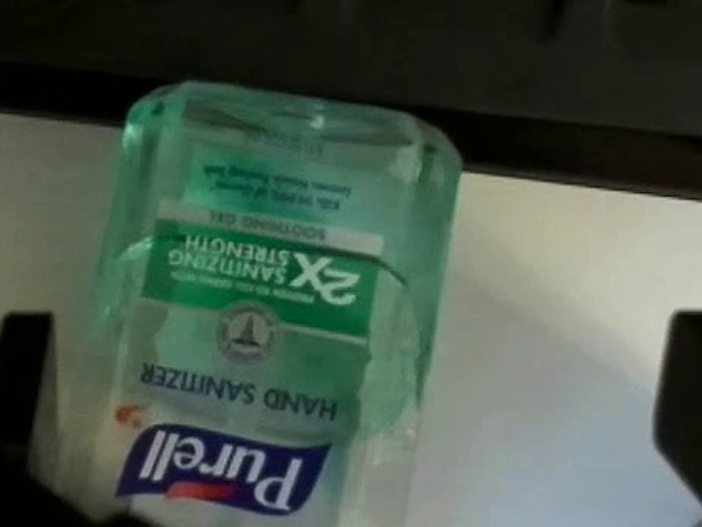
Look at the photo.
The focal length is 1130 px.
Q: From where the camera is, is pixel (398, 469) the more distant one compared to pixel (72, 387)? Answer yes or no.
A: no
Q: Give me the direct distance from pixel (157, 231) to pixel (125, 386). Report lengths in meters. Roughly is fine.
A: 0.03 m
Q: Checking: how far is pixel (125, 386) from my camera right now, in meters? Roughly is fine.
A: 0.22 m
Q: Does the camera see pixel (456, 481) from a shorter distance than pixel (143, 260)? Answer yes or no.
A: no
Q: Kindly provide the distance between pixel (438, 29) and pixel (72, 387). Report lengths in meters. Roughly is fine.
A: 0.13 m
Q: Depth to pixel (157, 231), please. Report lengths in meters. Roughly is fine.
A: 0.23 m
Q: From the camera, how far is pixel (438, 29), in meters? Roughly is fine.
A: 0.23 m
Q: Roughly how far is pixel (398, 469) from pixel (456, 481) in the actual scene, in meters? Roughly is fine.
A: 0.05 m
